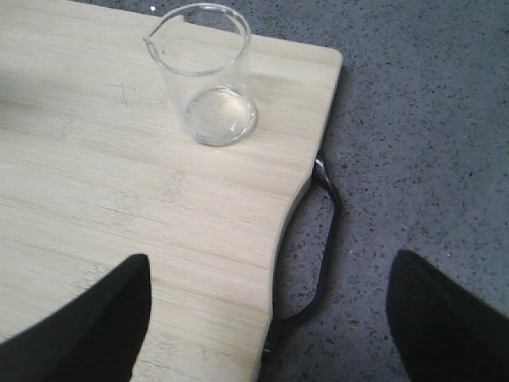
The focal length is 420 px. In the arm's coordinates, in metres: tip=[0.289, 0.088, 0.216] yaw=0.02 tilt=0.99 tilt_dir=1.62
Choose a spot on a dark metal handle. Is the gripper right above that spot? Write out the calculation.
Dark metal handle: at (281, 327)
Where the gripper would land: (289, 359)
Gap right in the image ≈ -0.003 m
Gap up in the image ≈ 0.010 m
Image right, in the arm's axes = (cos(yaw), sin(yaw)) = (cos(0.02), sin(0.02)) = (1.000, 0.020)
Image up, in the arm's axes = (-sin(yaw), cos(yaw)) = (-0.020, 1.000)
Move = gap right × image right + gap up × image up = -0.003 × (1.000, 0.020) + 0.010 × (-0.020, 1.000) = (-0.003, 0.010) m
Target = tip + move = (0.289, 0.088) + (-0.003, 0.010) = (0.286, 0.098) m
Distance to move = √((-0.003)² + 0.010²) = 0.010 m
Lined up (within 0.02 m)? 0.010 < 0.02, so yes
